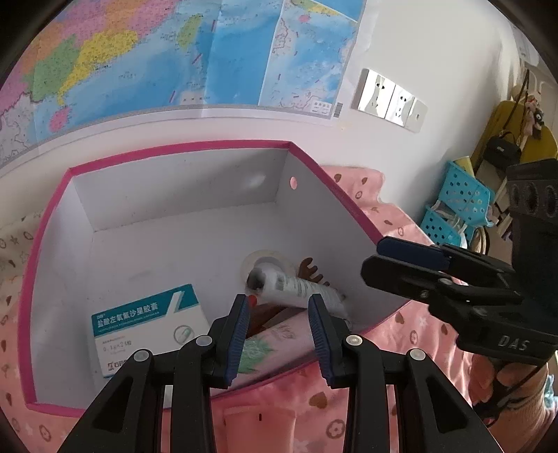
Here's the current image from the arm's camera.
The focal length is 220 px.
Roughly how far is the spot at pixel (368, 293) from the spot at pixel (371, 290) in the actual scene? (in inches) That's roughly 0.2 inches.
Looking from the camera, how much further away is the spot at pixel (149, 214) than the spot at pixel (361, 305)? (in inches) Around 1.6 inches, I think.
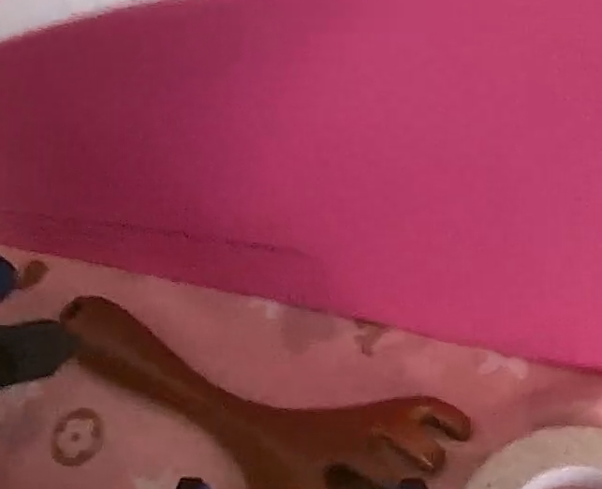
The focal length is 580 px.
Roughly how far is the spot at pixel (131, 57) from the spot at pixel (405, 395) in the actual scene? (in inches) That's roughly 4.2 inches.
Looking from the camera, how much further away is the spot at pixel (245, 436) than the spot at pixel (426, 207)? (in inches) Around 1.3 inches, I think.
